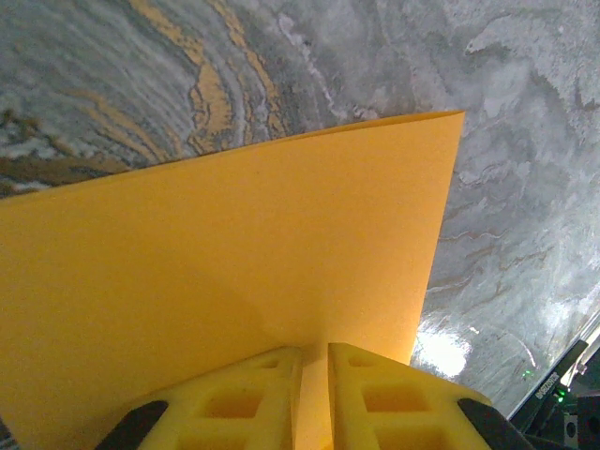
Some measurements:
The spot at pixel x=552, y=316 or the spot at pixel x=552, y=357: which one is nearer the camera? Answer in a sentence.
The spot at pixel x=552, y=316 is nearer the lens.
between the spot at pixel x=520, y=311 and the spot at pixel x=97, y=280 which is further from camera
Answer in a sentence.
The spot at pixel x=520, y=311 is the more distant one.
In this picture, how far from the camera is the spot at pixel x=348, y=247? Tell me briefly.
Depth: 8.5cm.
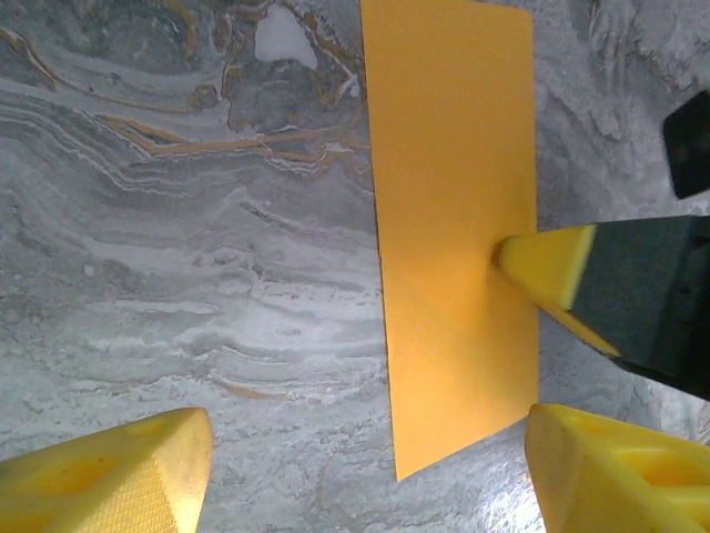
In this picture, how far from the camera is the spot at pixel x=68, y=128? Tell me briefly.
Depth: 10.7cm.
